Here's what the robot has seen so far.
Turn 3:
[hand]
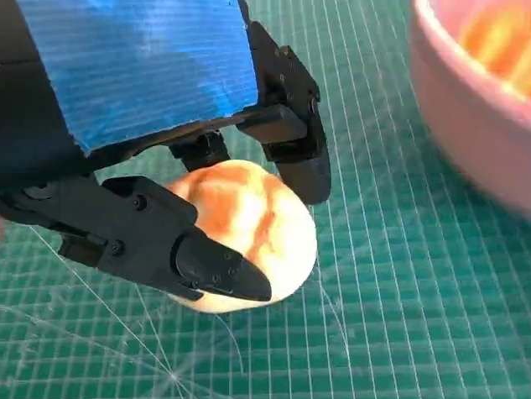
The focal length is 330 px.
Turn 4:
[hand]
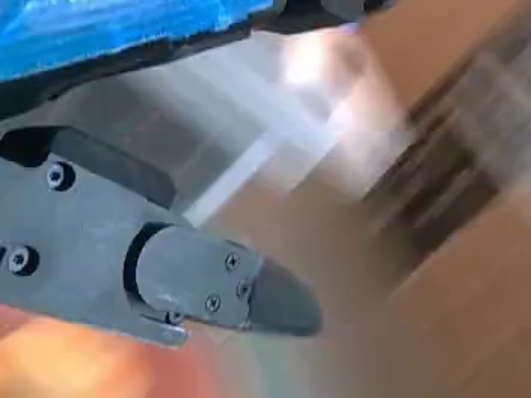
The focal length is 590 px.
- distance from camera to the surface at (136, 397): 0.27m
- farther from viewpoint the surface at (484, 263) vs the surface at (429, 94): The surface at (429, 94)
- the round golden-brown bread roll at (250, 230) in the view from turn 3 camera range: 0.13m
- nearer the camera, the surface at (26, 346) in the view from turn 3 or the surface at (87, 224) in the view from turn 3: The surface at (87, 224) in the view from turn 3
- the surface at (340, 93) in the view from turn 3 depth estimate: 0.24m
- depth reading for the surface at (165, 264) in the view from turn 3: 0.09m
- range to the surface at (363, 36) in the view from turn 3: 0.27m
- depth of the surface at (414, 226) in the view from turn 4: 3.09m
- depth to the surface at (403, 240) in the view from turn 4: 3.08m
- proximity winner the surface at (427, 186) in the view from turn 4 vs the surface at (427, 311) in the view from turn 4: The surface at (427, 311) in the view from turn 4
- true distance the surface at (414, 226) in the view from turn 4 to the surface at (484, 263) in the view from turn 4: 0.56m
